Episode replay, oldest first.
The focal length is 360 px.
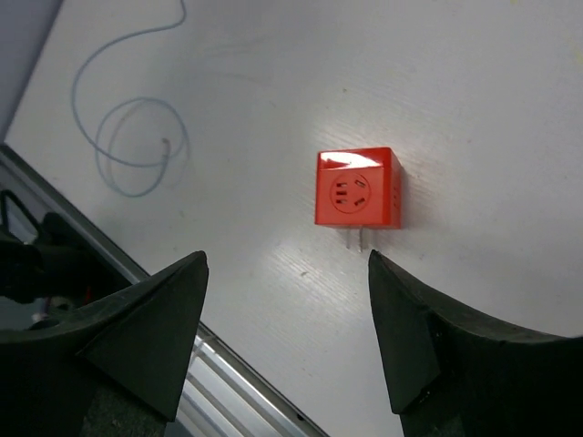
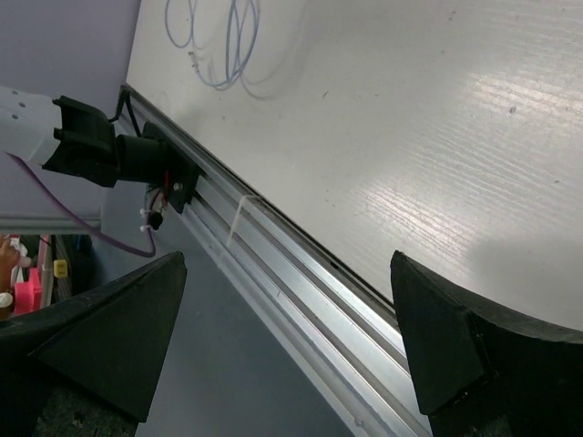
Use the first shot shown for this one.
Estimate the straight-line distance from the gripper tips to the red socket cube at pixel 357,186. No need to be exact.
Around 5 inches
